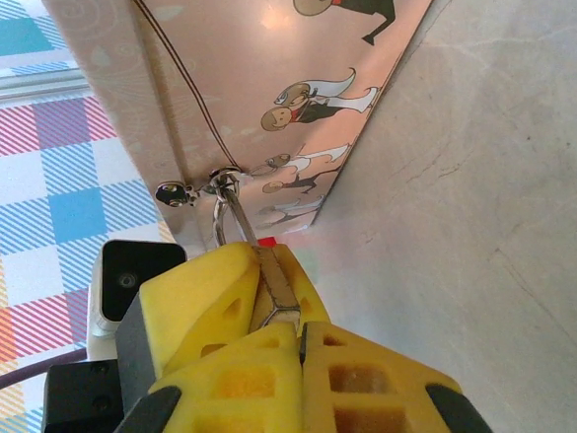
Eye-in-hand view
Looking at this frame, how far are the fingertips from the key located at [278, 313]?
0.4 in
